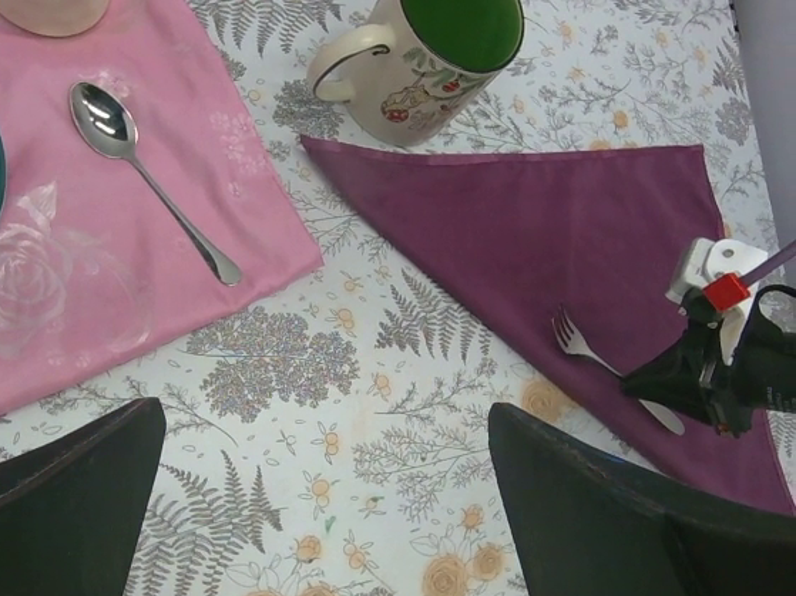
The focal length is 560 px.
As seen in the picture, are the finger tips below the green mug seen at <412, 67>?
yes
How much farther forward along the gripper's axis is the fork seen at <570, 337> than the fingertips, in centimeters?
roughly 24.6 centimeters
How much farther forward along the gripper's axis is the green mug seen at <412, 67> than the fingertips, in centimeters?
roughly 31.2 centimeters
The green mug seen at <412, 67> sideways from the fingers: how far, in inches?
right: 2.2 inches
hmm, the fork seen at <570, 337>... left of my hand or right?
right
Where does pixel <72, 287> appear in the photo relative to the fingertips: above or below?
above
